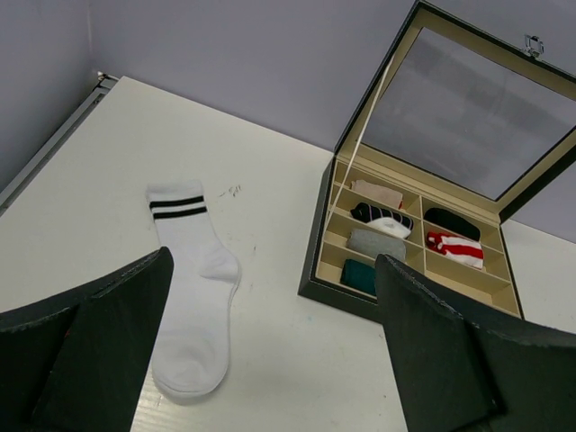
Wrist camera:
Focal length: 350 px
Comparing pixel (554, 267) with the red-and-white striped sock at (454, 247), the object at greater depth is pixel (554, 267).
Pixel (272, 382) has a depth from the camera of 39.4 centimetres.
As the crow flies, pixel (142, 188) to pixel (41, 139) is 19.2 centimetres.
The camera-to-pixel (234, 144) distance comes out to 59.9 centimetres.
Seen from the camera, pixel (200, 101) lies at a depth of 63.8 centimetres.
